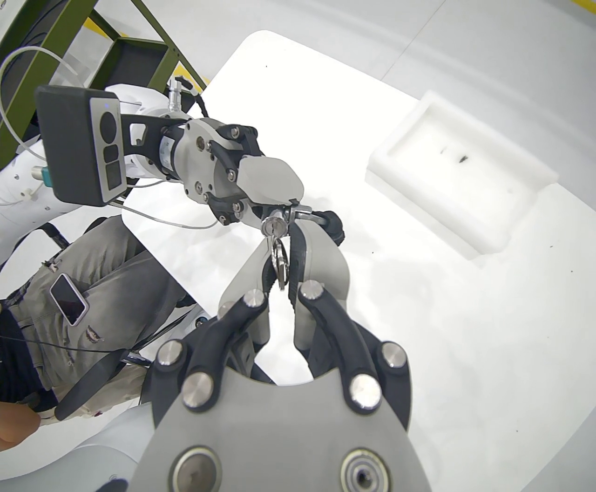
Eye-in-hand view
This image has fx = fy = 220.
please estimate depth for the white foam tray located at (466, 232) 34.8 centimeters
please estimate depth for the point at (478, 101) 94.3 centimeters
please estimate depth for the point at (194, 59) 136.5 centimeters
